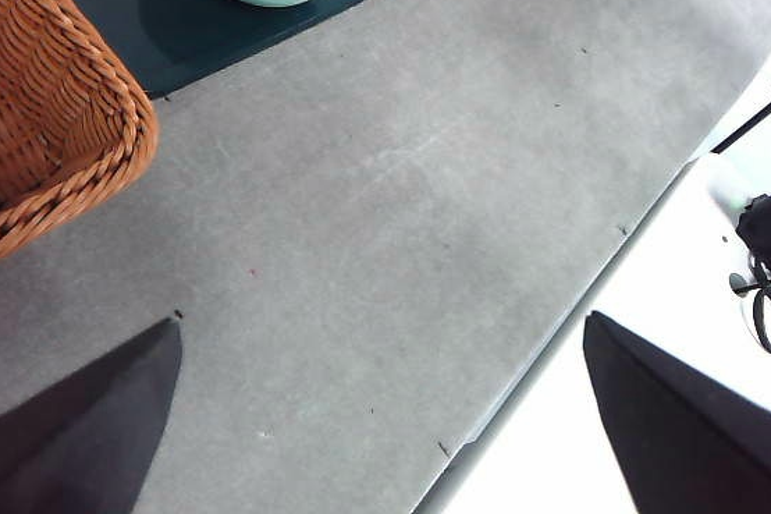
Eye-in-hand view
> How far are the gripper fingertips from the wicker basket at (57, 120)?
247mm
